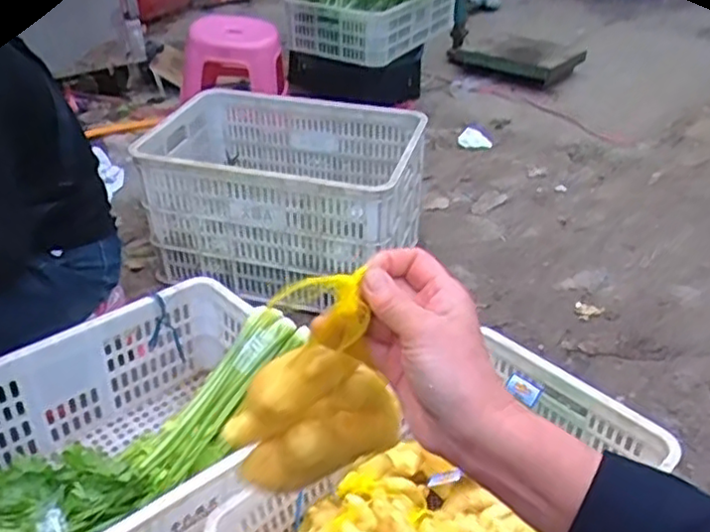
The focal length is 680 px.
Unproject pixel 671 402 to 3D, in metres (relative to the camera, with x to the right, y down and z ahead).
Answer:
(0.607, 0.262, 1.305)

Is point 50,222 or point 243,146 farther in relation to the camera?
point 243,146

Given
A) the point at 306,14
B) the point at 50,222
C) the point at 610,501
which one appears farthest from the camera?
the point at 306,14

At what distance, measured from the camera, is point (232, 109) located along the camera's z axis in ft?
5.972

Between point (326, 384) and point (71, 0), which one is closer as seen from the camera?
point (326, 384)

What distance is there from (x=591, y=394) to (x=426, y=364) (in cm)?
82.7

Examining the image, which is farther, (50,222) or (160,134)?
(160,134)

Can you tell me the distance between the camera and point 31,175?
3.521 ft

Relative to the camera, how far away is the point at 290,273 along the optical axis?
155.3 centimetres

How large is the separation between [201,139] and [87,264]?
2.244ft

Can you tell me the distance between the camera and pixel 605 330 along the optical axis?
4.901 ft

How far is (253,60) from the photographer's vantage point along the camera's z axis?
7.389 feet

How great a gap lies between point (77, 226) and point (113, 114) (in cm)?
136.4

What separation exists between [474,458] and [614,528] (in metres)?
0.079

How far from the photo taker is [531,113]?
2.414 metres

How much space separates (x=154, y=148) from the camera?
1570 millimetres

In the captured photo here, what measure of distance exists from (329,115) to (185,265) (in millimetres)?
534

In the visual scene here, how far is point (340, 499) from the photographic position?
1020 millimetres

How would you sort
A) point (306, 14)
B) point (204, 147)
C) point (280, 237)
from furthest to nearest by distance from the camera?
point (306, 14), point (204, 147), point (280, 237)

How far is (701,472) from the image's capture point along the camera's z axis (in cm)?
118.9

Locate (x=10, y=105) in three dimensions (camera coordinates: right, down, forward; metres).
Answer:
(-0.515, -0.240, 1.017)

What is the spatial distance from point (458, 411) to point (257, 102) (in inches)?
61.58

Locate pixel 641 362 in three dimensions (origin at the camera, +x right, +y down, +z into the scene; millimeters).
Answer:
(593, 200, 1407)
